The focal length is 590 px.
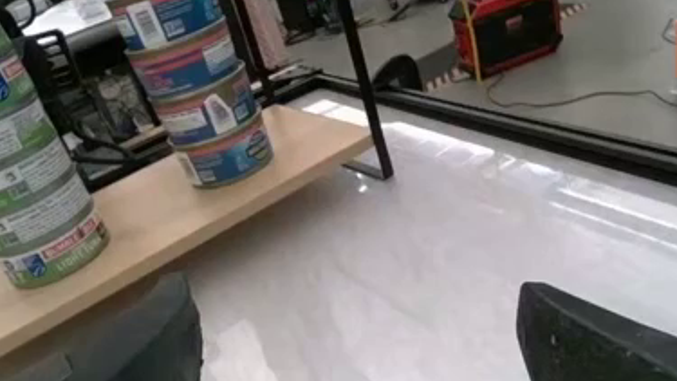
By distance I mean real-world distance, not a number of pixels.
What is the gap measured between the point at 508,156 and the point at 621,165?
0.094 meters

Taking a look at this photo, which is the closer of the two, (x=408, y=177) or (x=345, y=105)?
(x=408, y=177)

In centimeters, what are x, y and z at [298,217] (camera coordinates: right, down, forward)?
(-3.5, 2.4, 51.1)

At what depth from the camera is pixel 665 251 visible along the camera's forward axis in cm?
34.5

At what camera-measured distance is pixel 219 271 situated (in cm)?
47.0

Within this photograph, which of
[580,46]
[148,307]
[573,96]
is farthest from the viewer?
[580,46]

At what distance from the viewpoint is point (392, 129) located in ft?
2.049

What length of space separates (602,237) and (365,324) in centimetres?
16.0

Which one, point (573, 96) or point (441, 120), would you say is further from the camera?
point (573, 96)

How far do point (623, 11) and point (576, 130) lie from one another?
3.229 meters

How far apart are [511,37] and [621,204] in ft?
9.000

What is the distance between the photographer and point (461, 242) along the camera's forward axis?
0.412 m

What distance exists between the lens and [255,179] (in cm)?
48.5

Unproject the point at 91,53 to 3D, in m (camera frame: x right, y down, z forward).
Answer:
(-0.434, -0.240, 1.000)

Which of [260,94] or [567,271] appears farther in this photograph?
[260,94]

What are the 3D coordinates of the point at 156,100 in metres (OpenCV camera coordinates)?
(-0.147, -0.073, 0.463)

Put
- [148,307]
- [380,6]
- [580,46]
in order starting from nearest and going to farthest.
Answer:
[148,307]
[580,46]
[380,6]

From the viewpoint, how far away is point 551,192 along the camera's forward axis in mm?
434

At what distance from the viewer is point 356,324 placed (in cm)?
36.6

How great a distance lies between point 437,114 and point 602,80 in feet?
7.484

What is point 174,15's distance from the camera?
42.9 centimetres

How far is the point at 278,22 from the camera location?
4469 mm

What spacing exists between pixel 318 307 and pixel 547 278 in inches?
5.78
